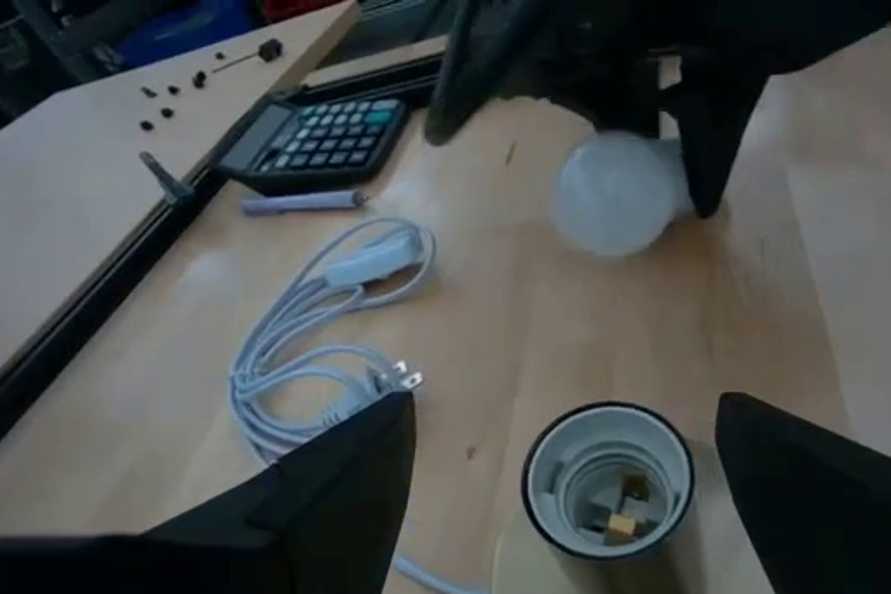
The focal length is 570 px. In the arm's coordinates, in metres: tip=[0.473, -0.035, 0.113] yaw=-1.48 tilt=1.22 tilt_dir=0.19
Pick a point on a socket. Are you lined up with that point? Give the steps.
Socket: at (609, 483)
Going straight down, the gripper lands at: (589, 488)
Gap right in the picture ≈ 0.004 m
Gap up in the picture ≈ 0.003 m
Picture right, in the arm's axes = (cos(yaw), sin(yaw)) = (cos(-1.48), sin(-1.48)) = (0.091, -0.996)
Picture up, in the arm's axes = (-sin(yaw), cos(yaw)) = (0.996, 0.091)
Move = gap right × picture right + gap up × picture up = 0.004 × (0.091, -0.996) + 0.003 × (0.996, 0.091) = (0.003, -0.004) m
Target = tip + move = (0.473, -0.035) + (0.003, -0.004) = (0.476, -0.039) m
Length of the move = √(0.003² + (-0.004)²) = 0.005 m
Lined up (within 0.02 m)? 0.005 < 0.02, so yes
